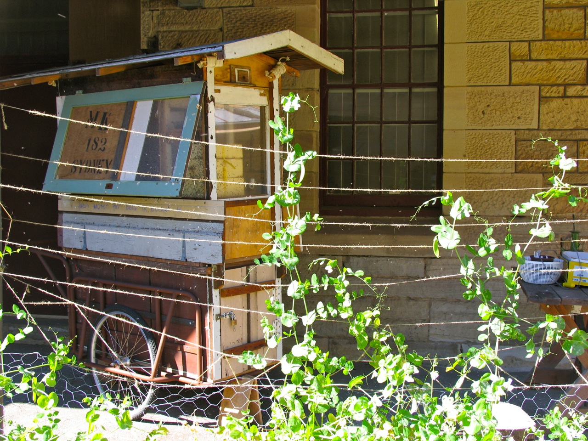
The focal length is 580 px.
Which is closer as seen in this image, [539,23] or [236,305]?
[236,305]

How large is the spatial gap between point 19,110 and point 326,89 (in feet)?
10.8

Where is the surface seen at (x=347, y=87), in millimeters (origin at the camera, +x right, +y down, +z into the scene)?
(519, -1301, 5633)

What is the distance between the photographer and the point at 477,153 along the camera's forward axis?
520cm

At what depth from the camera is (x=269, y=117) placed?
4.10m

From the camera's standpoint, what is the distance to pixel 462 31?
5.16 m

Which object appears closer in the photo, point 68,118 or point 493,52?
point 68,118

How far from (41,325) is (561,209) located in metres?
5.19

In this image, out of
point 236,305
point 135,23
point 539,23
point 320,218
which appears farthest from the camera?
point 135,23

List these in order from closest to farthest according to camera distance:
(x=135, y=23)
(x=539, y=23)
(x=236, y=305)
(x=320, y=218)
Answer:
(x=320, y=218), (x=236, y=305), (x=539, y=23), (x=135, y=23)

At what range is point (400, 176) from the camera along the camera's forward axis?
5660 mm

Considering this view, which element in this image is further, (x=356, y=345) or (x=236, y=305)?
(x=356, y=345)

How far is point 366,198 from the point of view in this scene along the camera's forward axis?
568cm

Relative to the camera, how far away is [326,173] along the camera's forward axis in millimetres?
5711

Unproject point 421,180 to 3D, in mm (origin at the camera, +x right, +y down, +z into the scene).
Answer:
(1250, -390, 5645)

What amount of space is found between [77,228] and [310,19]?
108 inches

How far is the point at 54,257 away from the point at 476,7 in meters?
4.13

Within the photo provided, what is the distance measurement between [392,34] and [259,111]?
2190mm

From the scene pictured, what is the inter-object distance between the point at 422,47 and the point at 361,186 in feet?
4.76

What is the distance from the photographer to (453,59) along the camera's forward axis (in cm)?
518

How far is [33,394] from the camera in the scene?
240 centimetres

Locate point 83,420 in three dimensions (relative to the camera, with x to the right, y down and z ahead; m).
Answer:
(-1.52, 1.44, 4.16)

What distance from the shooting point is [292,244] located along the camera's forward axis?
2473mm
